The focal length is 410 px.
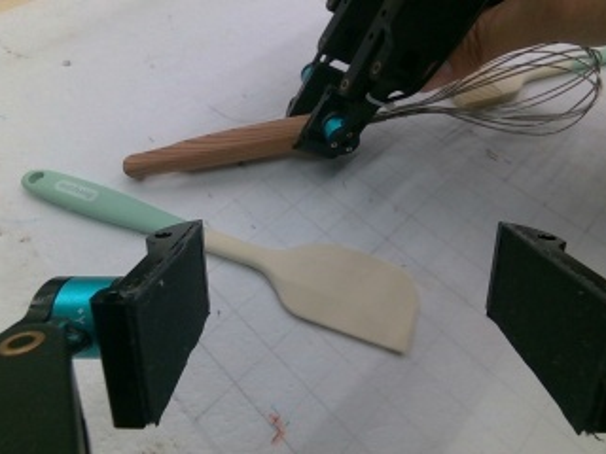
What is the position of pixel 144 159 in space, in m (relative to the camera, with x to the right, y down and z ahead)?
(-0.083, -0.035, 0.216)

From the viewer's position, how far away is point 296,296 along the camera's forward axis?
0.186 m

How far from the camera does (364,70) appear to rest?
0.583ft

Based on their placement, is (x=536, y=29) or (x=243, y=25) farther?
(x=243, y=25)

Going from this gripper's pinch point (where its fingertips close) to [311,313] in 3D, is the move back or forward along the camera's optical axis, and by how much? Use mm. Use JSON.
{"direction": "forward", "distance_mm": 69}

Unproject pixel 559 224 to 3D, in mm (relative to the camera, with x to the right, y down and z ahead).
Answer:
(135, -1, 213)

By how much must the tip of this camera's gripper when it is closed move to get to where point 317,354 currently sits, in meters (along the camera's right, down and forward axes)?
(-0.005, 0.047, 0.060)

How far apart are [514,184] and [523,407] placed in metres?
0.119

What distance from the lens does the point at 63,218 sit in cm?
21.0

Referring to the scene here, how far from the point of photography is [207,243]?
0.656 ft

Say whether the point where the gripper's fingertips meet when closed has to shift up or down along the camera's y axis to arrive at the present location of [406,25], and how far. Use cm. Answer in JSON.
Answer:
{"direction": "up", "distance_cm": 8.6}

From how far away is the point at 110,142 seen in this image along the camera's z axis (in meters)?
0.239

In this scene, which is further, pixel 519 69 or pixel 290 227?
pixel 519 69

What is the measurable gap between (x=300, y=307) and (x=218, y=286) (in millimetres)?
39

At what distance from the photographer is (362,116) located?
7.43 inches

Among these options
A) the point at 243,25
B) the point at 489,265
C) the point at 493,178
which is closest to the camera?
the point at 489,265

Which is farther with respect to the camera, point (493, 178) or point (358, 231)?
point (493, 178)

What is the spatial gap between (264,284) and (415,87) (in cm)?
11.0

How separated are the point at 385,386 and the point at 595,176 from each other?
0.176 meters

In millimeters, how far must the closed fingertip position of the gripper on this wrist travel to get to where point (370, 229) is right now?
98

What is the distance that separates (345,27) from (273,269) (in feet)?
0.430

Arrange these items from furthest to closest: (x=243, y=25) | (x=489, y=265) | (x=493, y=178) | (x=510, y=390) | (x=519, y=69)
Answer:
1. (x=243, y=25)
2. (x=519, y=69)
3. (x=493, y=178)
4. (x=489, y=265)
5. (x=510, y=390)

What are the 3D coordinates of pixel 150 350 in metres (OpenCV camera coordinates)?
(-0.027, 0.022, 0.072)

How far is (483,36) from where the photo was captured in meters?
0.172

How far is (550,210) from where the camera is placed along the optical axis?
0.713 feet

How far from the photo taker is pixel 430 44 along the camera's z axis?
16.2cm

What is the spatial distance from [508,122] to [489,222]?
0.083 metres
